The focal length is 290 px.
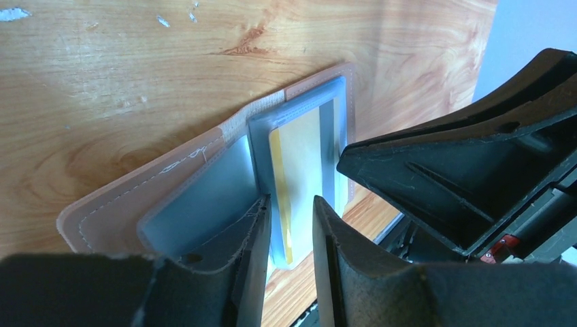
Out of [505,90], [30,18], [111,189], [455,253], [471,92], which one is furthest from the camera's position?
[471,92]

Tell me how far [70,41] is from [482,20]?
19.59 inches

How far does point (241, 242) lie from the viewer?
0.09 metres

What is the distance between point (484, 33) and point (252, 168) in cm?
48.1

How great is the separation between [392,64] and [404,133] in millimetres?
95

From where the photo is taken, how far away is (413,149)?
0.15 metres

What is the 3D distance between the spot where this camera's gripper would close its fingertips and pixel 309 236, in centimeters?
3.7

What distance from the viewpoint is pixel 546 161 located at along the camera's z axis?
0.13 m

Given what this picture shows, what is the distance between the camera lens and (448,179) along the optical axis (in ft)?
0.49

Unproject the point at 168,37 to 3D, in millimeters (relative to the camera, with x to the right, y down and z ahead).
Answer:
(-42, -43, 97)

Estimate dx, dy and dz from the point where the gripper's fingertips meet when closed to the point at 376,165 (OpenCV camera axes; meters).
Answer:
(0.046, -0.018, 0.009)

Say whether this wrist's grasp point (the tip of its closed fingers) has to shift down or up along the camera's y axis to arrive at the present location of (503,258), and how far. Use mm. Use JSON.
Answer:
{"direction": "down", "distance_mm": 27}

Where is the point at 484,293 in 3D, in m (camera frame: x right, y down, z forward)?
(0.020, 0.014, 0.031)

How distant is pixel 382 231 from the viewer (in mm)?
332

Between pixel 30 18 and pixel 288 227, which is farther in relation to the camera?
pixel 288 227

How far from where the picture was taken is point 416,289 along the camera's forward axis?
34mm

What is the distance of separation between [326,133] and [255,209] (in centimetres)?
6.5

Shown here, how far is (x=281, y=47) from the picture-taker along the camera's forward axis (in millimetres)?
137

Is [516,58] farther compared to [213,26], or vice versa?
[516,58]

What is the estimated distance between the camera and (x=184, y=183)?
0.365 ft

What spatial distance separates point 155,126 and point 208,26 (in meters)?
0.04

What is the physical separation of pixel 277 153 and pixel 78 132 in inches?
2.95

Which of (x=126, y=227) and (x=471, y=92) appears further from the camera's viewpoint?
(x=471, y=92)

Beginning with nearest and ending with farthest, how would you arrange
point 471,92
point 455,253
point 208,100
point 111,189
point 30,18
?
point 30,18
point 111,189
point 208,100
point 455,253
point 471,92

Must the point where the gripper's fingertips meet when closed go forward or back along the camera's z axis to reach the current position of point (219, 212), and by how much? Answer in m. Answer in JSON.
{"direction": "back", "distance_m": 0.024}

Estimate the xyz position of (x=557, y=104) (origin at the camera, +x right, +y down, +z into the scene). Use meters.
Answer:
(0.108, -0.025, 0.119)

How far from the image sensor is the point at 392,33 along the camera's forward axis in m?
0.22
